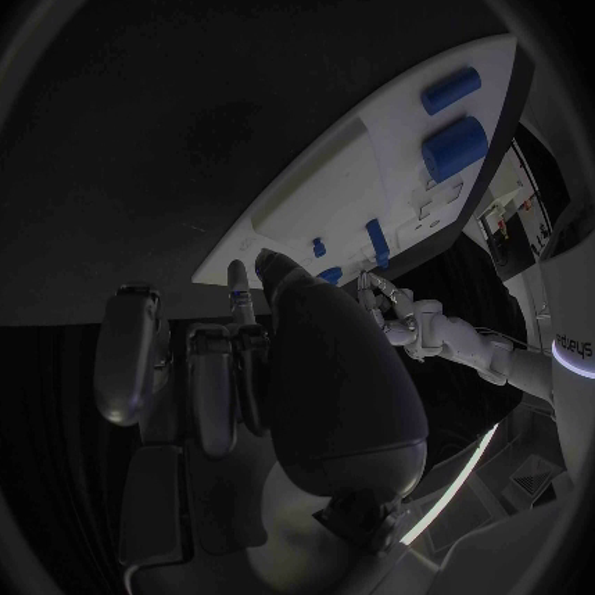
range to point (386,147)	13 centimetres
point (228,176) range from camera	12 centimetres
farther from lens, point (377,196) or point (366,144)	point (377,196)
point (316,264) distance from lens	29 centimetres
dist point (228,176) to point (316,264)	20 centimetres
